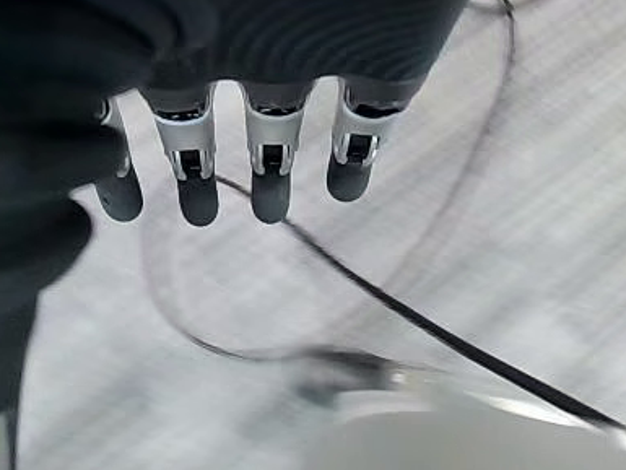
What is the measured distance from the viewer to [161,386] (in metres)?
0.595

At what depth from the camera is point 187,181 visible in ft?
0.589

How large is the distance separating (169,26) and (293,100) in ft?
0.187

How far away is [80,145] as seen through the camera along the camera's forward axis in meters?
0.060

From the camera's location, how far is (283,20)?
0.075m

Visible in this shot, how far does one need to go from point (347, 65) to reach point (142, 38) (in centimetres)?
4.0

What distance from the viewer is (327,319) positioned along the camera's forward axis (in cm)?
63.7

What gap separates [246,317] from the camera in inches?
24.54

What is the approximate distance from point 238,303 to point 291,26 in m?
0.566

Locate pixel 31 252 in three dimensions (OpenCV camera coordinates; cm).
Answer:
(-3.3, 0.2, 5.8)

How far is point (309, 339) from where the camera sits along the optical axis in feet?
2.065

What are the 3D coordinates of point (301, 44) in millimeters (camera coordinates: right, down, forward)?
(-2, -30, 83)

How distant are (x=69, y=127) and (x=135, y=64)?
0.043ft

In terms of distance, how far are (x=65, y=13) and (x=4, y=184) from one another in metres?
0.019

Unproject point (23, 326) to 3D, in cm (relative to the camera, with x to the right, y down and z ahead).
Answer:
(-3.8, 1.2, 6.3)

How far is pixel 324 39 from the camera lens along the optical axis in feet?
0.274

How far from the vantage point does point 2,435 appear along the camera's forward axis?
0.229 ft
